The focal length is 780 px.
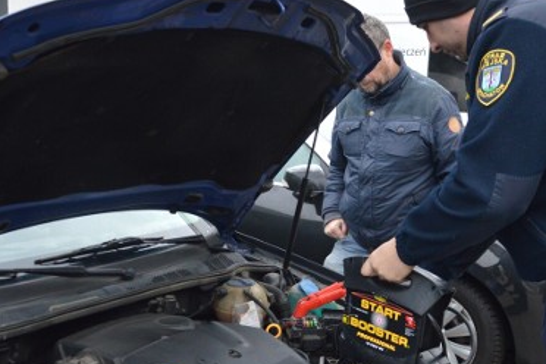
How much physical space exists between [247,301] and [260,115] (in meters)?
0.68

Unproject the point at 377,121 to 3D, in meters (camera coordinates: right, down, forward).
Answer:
(0.49, -0.28, 3.64)

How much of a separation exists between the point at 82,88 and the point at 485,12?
3.65 ft

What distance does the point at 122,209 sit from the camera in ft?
8.93

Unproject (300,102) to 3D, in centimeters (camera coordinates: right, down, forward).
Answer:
(9, -27, 267)

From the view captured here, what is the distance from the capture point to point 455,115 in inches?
142

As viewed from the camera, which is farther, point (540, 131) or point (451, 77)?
point (451, 77)

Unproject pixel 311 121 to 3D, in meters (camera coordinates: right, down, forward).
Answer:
(0.14, -0.22, 2.77)

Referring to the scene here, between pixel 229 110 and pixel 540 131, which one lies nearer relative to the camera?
pixel 540 131

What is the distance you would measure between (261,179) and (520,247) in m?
1.08

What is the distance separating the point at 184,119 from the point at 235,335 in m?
0.70

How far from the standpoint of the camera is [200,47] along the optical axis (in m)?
2.21

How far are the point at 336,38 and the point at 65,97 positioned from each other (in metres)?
0.83

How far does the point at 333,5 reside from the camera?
224 cm

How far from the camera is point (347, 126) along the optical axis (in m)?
3.78

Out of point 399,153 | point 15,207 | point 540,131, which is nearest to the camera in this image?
point 540,131

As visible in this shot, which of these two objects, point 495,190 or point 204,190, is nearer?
point 495,190

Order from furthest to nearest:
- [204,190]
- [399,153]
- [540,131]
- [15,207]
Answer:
[399,153] → [204,190] → [15,207] → [540,131]

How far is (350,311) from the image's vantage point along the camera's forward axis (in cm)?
233

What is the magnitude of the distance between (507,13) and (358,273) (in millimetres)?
839

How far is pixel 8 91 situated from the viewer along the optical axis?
1895 millimetres

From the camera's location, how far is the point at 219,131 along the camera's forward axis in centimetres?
262

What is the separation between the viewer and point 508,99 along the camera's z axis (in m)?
1.96
